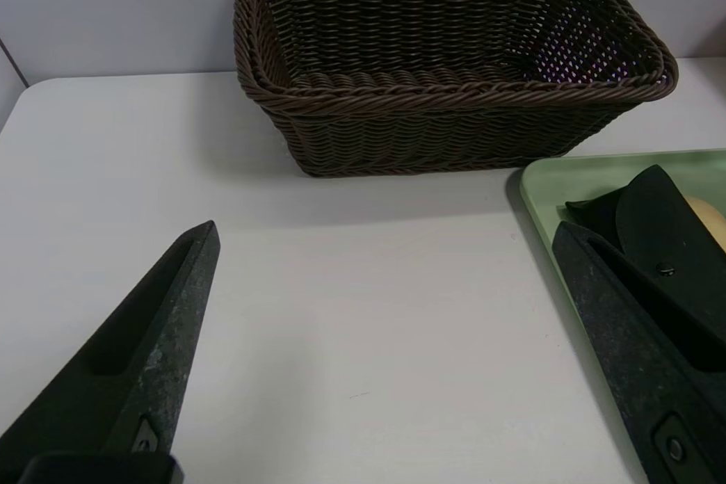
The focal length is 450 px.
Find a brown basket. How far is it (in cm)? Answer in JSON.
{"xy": [369, 99], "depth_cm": 26.5}
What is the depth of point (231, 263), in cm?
31.4
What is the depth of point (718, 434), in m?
0.065
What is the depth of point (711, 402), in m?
0.067
